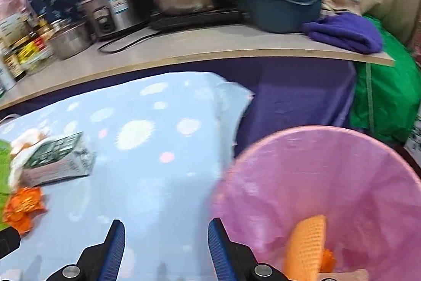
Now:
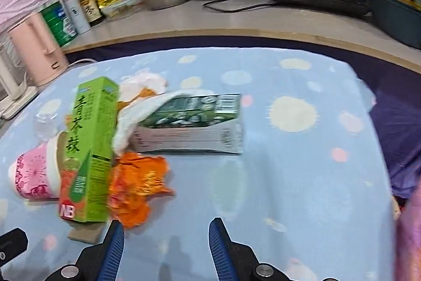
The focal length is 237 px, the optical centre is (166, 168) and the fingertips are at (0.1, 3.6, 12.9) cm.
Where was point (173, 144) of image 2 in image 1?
[47, 176]
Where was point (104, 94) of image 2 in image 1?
out of view
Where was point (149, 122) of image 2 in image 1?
[28, 165]
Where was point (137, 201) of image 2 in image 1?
[18, 216]
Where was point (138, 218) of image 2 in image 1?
[22, 227]
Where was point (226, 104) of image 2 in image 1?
[69, 142]
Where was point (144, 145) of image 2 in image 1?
[32, 181]
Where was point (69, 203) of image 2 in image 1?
out of view
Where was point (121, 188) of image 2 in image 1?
[9, 210]
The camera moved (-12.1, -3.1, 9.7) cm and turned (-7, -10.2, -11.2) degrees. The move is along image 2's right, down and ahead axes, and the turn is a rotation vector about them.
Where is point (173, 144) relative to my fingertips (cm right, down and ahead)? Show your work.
In image 1: (47, 176)
Lens distortion: too large to triangulate
Depth ≈ 24.5 cm
Right of the camera = (x - centre x) · depth / focal length = (173 - 166) · 24.5 / 237 = 0.7 cm
Down from the camera = (y - centre y) · depth / focal length = (144 - 168) · 24.5 / 237 = -2.5 cm
Offset = (right, down, depth) - fingertips = (0.7, -2.5, 24.5) - (0.1, 3.6, 12.9) = (0.6, -6.1, 11.6) cm
Is that point where the fingertips would close? no
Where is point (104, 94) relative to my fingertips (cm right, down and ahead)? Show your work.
In image 1: out of view, so can't triangulate
Depth ≈ 22.7 cm
Right of the camera ≈ -6.3 cm
Down from the camera ≈ -7.4 cm
Offset = (right, down, depth) - fingertips = (-6.3, -7.4, 22.7) - (0.1, 3.6, 12.9) = (-6.4, -11.0, 9.8) cm
Is that point where the fingertips would close? no
